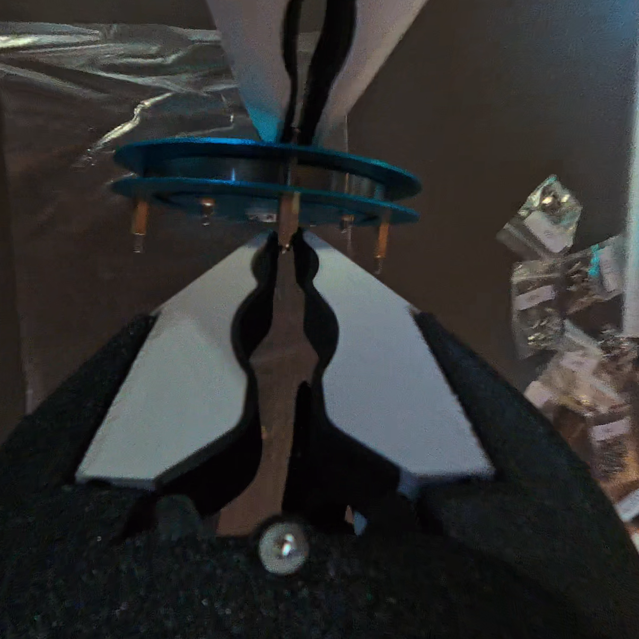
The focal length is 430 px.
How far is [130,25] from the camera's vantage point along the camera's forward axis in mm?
194

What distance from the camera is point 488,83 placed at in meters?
0.261

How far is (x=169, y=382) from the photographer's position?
0.079 meters

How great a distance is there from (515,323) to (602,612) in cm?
25.6

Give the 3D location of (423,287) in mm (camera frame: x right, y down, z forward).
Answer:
(62, -22, 268)

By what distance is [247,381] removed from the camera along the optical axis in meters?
0.080

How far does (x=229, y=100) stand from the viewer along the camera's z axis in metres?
0.214

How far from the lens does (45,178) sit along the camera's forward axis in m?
0.193

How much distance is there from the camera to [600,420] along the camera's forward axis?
0.324 m

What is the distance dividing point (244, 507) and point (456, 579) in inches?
8.67

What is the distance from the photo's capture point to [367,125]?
241mm

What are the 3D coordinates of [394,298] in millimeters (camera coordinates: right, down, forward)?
(17, -6, 102)

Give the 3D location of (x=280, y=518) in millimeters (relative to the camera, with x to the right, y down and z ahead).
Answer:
(-20, 91, 211)

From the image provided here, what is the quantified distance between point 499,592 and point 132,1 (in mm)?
263

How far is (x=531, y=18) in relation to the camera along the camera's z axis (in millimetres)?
263
